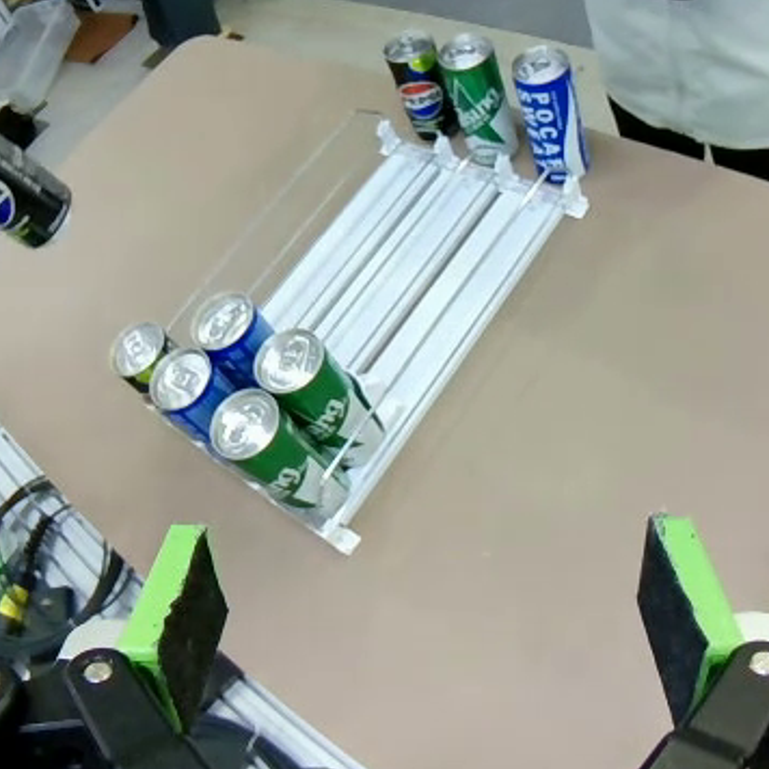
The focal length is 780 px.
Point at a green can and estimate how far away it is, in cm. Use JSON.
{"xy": [297, 368], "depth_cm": 52.0}
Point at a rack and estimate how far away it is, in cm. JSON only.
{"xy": [415, 243], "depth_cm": 73.9}
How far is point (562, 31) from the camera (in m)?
2.259
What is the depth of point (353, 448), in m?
0.596
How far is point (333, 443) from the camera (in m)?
0.571
